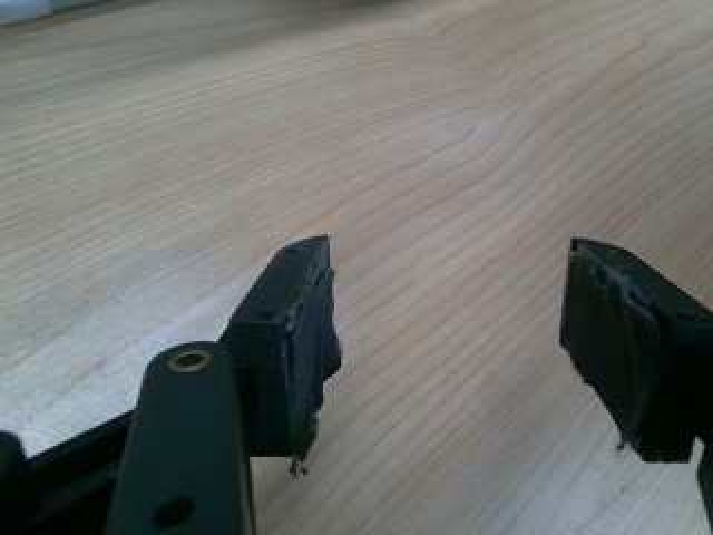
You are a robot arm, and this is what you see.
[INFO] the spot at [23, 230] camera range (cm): 14
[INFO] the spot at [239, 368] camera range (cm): 7
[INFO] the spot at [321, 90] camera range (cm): 19
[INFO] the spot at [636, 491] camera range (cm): 15
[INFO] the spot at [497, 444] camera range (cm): 15
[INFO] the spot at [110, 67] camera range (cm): 17
